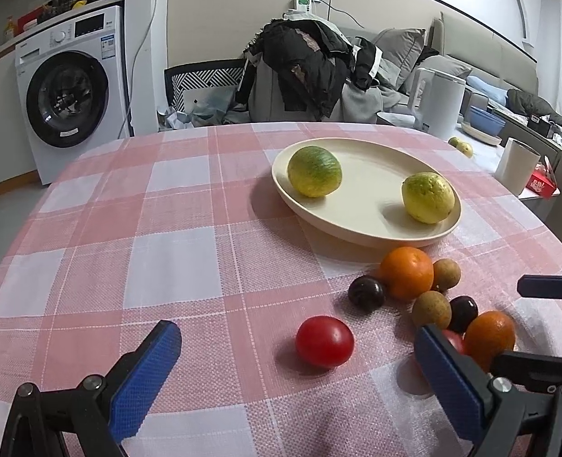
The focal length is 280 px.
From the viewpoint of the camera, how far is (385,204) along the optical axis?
0.915 ft

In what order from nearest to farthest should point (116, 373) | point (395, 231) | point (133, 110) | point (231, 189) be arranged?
point (116, 373), point (395, 231), point (231, 189), point (133, 110)

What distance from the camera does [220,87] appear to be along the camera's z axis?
65.94 inches

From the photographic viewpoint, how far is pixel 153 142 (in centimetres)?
41.7

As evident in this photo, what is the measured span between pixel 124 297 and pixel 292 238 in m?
0.148

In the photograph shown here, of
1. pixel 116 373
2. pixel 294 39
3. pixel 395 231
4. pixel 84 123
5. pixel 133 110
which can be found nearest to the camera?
pixel 116 373

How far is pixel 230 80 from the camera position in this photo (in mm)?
1664

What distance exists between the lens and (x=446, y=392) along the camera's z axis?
7.0cm

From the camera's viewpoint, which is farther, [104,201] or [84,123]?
[84,123]

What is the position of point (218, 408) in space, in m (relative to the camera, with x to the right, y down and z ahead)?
(-0.036, 0.100, 0.130)

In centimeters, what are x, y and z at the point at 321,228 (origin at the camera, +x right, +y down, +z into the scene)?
(3.4, -0.1, 23.0)

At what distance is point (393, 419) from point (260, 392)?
0.079m

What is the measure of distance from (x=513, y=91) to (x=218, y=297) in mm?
2537

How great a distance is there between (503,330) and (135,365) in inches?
7.32

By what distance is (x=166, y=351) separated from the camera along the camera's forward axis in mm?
95

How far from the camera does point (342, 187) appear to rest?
0.980ft

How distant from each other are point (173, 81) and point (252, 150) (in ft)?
5.264

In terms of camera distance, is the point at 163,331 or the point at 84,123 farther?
the point at 84,123

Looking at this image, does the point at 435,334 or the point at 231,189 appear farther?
the point at 231,189

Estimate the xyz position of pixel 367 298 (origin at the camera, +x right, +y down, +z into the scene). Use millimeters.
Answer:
(57, 46, 176)

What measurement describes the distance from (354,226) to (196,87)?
5.875 ft

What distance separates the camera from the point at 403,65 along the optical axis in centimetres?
131.1

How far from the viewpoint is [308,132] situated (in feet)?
1.463
